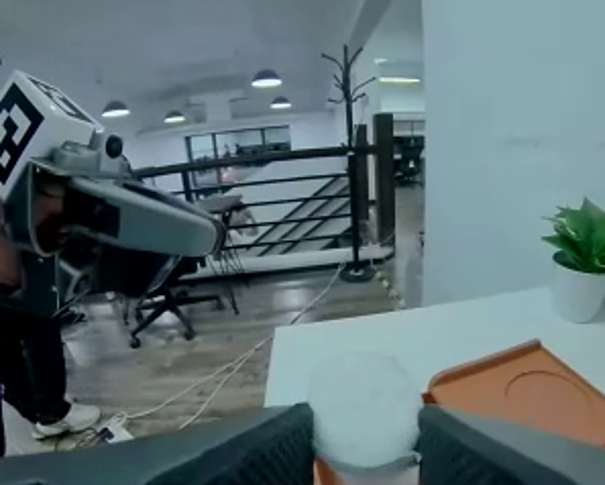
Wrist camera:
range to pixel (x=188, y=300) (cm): 223
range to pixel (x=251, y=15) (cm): 369
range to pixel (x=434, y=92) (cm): 116
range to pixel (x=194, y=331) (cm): 204
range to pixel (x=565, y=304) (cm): 39
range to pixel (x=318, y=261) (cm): 289
